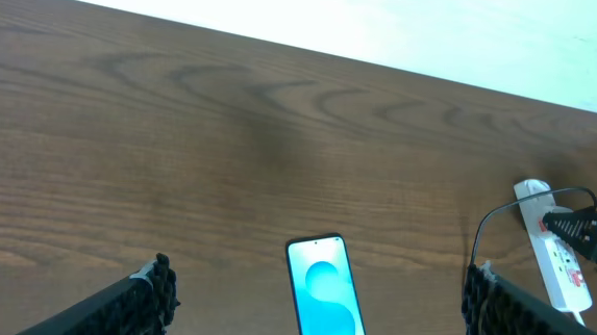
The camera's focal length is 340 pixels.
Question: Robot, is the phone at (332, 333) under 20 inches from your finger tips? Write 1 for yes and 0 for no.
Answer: 1

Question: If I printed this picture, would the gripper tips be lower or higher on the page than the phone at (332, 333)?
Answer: higher

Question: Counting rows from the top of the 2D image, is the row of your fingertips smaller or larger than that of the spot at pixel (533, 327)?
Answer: smaller

